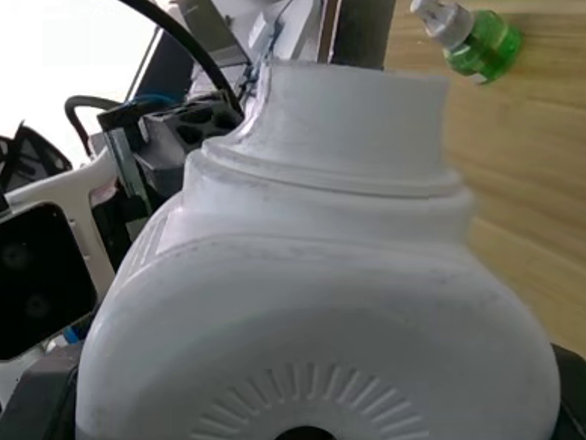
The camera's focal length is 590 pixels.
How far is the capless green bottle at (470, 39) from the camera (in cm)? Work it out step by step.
True size ≈ 7.9 cm
Edges: (411, 10), (512, 61)
Apparent size = √((512 − 411)² + (61 − 10)²) = 113 px
Depth = focal length × true size ÷ apparent size = 590 × 7.9 ÷ 113 = 41.2 cm
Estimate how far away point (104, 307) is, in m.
0.069
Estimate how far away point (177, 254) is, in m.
0.065
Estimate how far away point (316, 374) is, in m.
0.067
